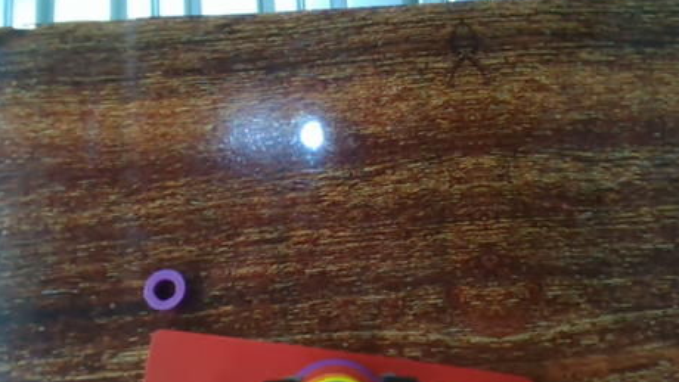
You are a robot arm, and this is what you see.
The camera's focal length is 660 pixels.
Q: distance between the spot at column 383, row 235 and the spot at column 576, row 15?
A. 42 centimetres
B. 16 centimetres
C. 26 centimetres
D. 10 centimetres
B.
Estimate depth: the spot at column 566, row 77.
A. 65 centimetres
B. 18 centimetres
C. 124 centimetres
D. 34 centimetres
D.
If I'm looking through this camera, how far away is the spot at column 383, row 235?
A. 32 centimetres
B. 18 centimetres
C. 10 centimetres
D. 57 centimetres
A.
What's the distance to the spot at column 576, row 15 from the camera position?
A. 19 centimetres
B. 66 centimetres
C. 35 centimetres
C.
